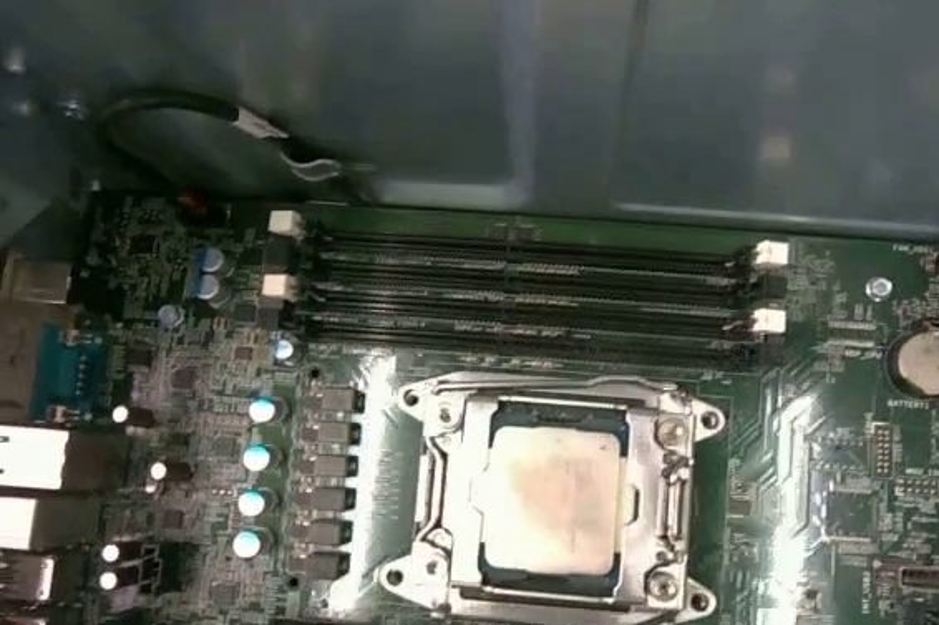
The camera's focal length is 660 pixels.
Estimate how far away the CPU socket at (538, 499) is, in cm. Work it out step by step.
Actual span ~ 8.3 cm
Edges: (417, 494), (691, 507)
Span in pixels = sqrt((691 - 417)**2 + (507 - 494)**2) = 274 px
Depth = focal length * actual span / span in pixels = 660 * 8.3 / 274 = 20.0 cm
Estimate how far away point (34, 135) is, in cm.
16.0
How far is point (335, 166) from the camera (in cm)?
19.4
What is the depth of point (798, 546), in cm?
20.2
